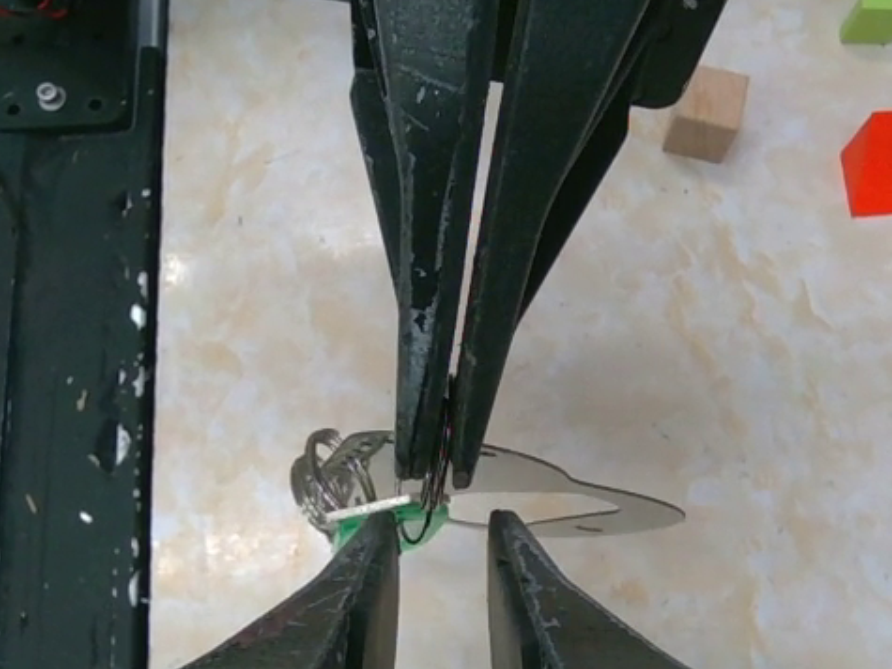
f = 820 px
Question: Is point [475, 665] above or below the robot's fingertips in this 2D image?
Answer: below

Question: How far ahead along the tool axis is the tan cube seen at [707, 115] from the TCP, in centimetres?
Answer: 26.5 centimetres

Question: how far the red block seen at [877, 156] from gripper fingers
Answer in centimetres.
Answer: 33.1 centimetres

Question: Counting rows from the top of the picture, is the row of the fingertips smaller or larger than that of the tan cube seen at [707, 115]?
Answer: larger

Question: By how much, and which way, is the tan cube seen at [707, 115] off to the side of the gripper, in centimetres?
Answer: right by 11.5 centimetres

